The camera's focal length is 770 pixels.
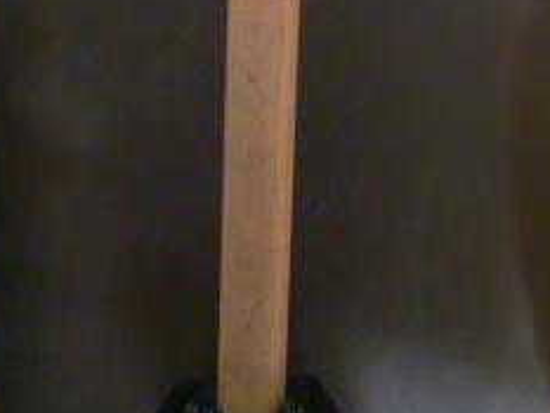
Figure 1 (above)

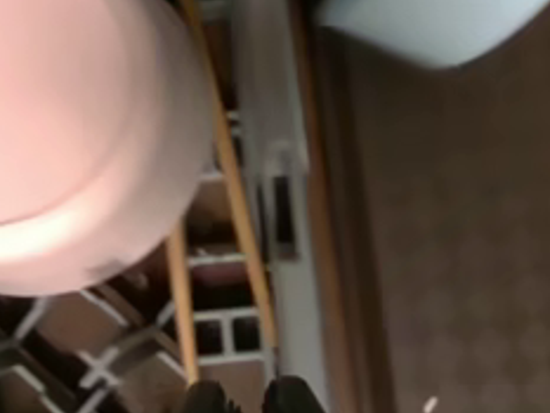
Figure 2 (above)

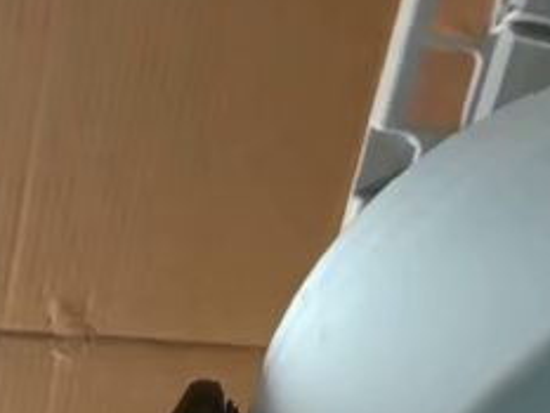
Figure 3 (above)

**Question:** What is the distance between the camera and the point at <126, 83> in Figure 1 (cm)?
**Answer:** 9.3 centimetres

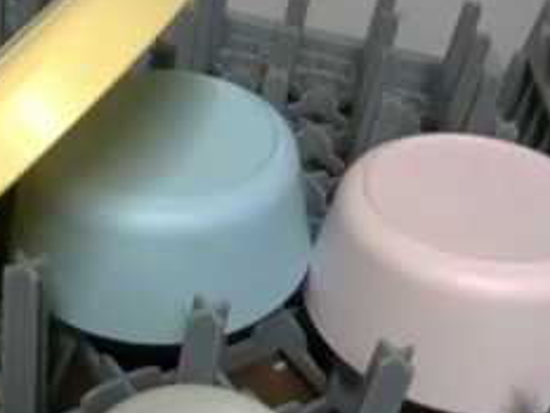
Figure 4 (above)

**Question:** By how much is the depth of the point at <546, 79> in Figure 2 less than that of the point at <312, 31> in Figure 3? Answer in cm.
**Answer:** 19.8 centimetres

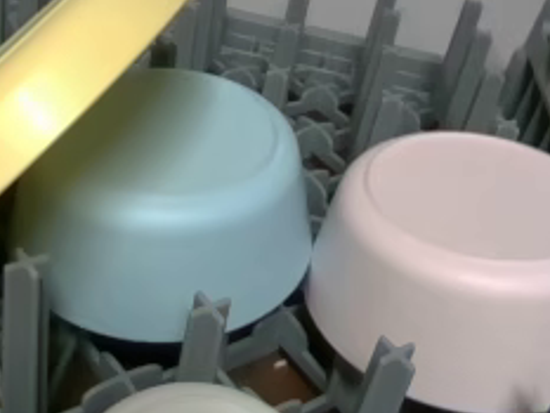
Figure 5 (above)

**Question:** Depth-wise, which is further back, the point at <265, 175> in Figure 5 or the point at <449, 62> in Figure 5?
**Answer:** The point at <449, 62> in Figure 5

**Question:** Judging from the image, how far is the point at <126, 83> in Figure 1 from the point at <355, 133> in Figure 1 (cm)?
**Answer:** 2.9 centimetres

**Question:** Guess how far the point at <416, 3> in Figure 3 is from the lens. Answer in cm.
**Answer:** 29.5 centimetres

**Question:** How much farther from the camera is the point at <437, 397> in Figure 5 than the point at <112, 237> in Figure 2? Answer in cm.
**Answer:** 4.3 centimetres

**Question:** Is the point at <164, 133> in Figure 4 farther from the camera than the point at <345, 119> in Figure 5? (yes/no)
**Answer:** No

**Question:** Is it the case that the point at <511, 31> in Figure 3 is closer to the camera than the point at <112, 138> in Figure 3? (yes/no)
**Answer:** Yes

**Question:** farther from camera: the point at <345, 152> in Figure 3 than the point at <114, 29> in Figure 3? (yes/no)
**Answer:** Yes

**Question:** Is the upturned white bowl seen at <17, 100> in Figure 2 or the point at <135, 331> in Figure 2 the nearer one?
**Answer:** The upturned white bowl seen at <17, 100> in Figure 2

